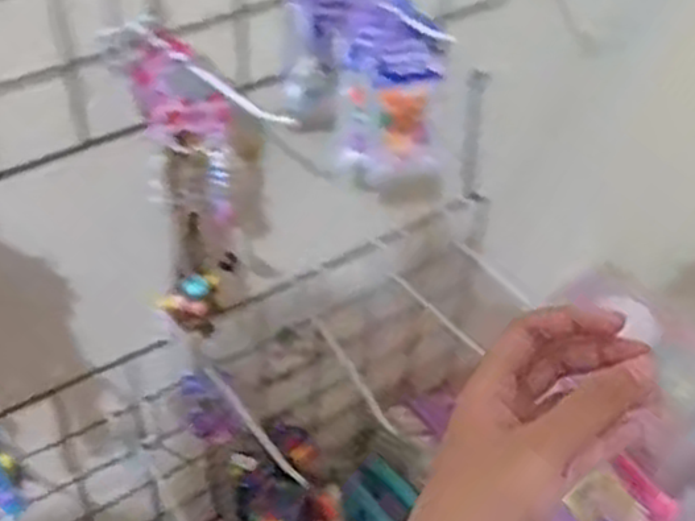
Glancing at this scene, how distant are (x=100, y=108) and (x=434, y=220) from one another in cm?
34.9

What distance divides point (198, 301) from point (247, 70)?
153 millimetres

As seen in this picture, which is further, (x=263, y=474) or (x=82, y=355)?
(x=263, y=474)

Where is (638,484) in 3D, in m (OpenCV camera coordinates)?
(0.285, 0.219, 0.926)

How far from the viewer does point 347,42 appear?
0.540 meters

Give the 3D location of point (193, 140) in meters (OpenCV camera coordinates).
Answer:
(-0.085, -0.066, 0.530)

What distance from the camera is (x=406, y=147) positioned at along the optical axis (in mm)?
566

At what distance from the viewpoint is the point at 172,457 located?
2.654 ft

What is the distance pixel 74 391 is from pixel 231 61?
0.265m

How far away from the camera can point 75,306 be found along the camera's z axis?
65.5 cm

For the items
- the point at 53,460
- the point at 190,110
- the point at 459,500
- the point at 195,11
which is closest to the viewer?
the point at 459,500

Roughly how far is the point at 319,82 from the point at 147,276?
0.187m

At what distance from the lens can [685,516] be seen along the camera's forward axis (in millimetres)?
934

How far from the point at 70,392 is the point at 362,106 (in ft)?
1.015

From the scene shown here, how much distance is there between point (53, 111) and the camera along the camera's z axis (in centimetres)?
55.9

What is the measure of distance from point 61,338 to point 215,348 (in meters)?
0.137

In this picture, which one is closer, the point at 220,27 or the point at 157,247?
the point at 220,27

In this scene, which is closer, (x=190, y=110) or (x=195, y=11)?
(x=190, y=110)

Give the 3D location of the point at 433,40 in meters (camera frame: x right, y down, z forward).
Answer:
(0.048, -0.124, 0.534)

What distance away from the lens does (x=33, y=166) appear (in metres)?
0.575

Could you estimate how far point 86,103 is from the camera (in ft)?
1.857

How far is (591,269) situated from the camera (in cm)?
108.9

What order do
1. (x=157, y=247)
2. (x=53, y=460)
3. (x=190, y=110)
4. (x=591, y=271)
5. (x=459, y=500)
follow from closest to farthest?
(x=459, y=500), (x=190, y=110), (x=157, y=247), (x=53, y=460), (x=591, y=271)
